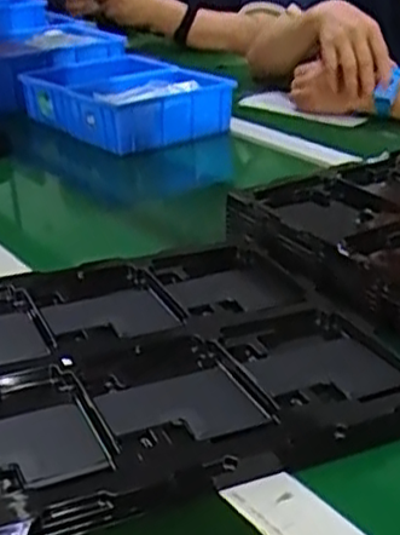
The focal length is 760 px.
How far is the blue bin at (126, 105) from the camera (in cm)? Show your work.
Edges: (31, 119), (235, 81)
Real span ≈ 31.5 cm
Apparent span = √((235 - 31)² + (119 - 81)²) = 208 px
Depth = focal length × real span / apparent span = 760 × 31.5 / 208 = 115.1 cm
